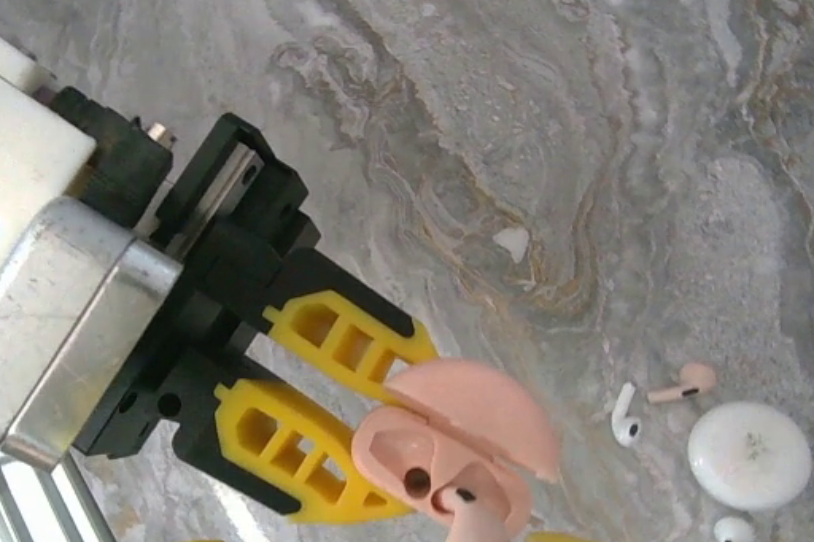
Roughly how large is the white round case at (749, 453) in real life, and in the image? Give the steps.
Real size ≈ 4.8 cm
Opposite edges: (749, 402), (749, 511)
Size in pixels = 511 − 402 = 109 px
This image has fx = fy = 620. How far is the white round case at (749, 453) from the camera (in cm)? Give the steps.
Distance from the camera = focal length × real size ÷ size in pixels = 620 × 4.8 ÷ 109 = 27.3 cm
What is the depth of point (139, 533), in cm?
36.4
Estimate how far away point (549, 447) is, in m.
0.144
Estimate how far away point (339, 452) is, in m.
0.164
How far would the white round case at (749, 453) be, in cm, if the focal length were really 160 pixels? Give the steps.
Distance from the camera = focal length × real size ÷ size in pixels = 160 × 4.8 ÷ 109 = 7.0 cm
